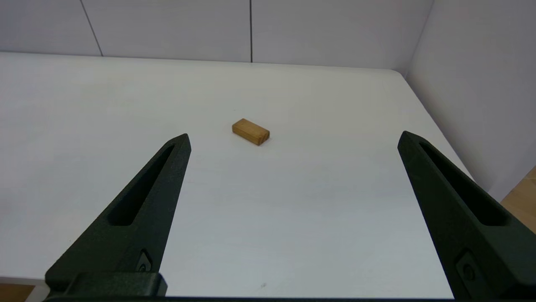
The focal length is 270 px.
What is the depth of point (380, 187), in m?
0.38
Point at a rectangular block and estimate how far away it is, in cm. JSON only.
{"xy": [246, 129], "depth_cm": 44.0}
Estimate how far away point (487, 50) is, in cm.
40.8
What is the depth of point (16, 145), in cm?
42.5
